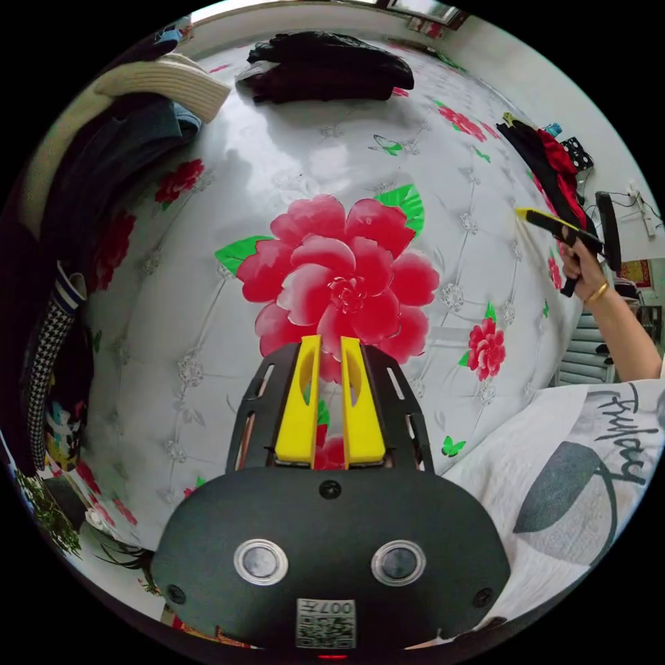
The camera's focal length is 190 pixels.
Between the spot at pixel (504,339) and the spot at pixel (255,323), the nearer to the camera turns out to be the spot at pixel (255,323).
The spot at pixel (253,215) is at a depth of 21.9 cm.
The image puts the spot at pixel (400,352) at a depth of 24.4 cm.
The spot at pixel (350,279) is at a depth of 23.4 cm.
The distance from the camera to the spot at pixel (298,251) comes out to 22.7 cm.
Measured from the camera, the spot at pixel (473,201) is 25.7 cm away.
